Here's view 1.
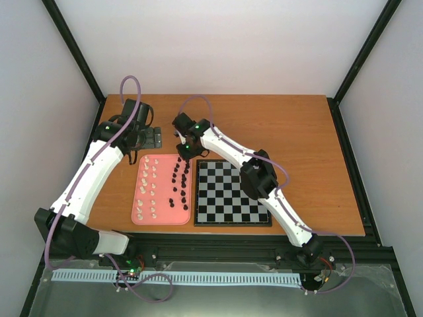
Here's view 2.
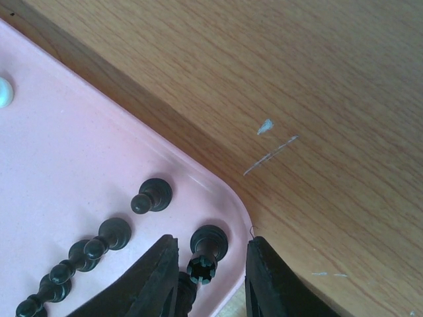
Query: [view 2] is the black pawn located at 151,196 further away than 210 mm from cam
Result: no
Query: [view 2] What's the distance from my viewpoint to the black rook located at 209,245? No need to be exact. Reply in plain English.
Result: The camera sees the black rook located at 209,245 at a depth of 111 mm.
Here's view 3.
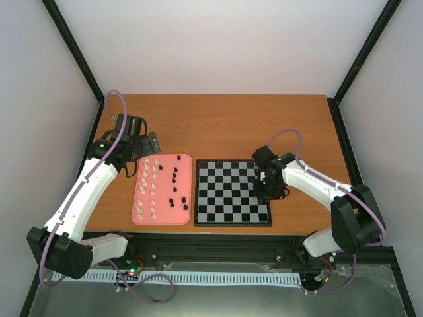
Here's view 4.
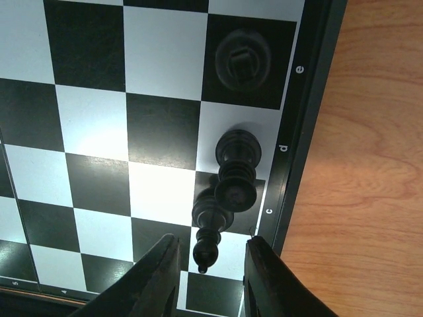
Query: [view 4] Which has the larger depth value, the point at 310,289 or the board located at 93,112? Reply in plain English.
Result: Depth comparison of the point at 310,289 and the board located at 93,112: the farther is the point at 310,289.
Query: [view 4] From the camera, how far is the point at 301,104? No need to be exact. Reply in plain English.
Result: Measured from the camera, the point at 301,104 is 100 mm away.
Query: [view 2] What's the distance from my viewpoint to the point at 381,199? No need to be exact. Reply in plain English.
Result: Looking through the camera, the point at 381,199 is about 113 mm away.
